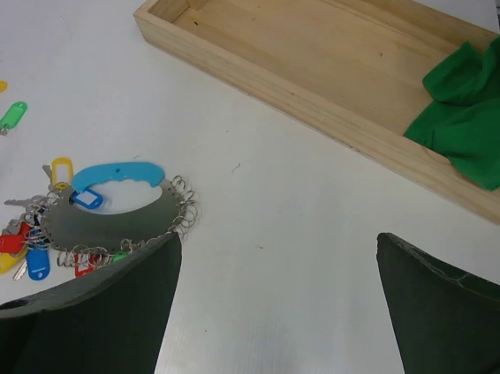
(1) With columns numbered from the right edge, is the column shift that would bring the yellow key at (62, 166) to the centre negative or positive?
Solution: negative
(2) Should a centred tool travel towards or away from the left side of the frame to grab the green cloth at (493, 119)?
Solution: away from
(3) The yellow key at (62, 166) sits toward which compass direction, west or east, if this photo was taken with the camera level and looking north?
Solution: west
